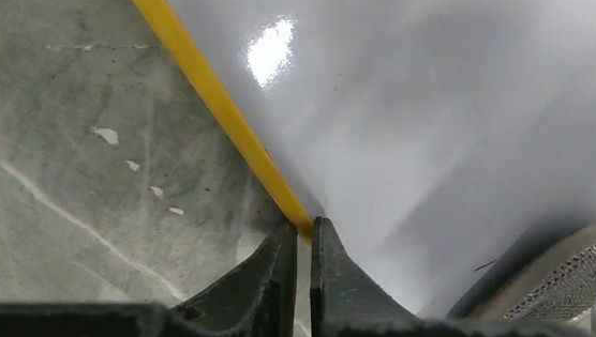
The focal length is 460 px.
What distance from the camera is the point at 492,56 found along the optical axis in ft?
0.458

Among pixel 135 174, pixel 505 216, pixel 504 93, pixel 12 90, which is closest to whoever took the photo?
pixel 12 90

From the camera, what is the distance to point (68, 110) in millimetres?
110

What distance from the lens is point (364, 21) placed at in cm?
12.2

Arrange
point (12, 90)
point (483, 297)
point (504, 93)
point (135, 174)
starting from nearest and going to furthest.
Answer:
point (12, 90), point (135, 174), point (504, 93), point (483, 297)

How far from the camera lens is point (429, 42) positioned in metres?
0.131

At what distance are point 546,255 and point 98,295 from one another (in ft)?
0.564

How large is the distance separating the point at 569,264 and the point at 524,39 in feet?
0.338

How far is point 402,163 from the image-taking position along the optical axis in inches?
6.04

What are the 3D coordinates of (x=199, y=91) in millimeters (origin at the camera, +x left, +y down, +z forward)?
(23, -19, 113)

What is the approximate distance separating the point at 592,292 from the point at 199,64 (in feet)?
0.649

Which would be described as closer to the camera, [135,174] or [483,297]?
[135,174]

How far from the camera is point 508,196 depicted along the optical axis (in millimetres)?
178

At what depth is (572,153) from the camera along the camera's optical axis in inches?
6.92

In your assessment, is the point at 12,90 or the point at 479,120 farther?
the point at 479,120

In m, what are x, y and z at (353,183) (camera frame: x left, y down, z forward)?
(-0.018, 0.005, 0.152)

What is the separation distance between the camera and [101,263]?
13.7 centimetres

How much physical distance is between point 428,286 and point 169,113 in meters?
0.132

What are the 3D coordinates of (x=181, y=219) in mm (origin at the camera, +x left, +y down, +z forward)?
(34, 15, 137)

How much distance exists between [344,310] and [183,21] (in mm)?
73

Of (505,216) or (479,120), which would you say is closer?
(479,120)

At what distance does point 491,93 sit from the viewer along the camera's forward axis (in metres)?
0.148

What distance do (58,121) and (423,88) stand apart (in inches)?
3.91
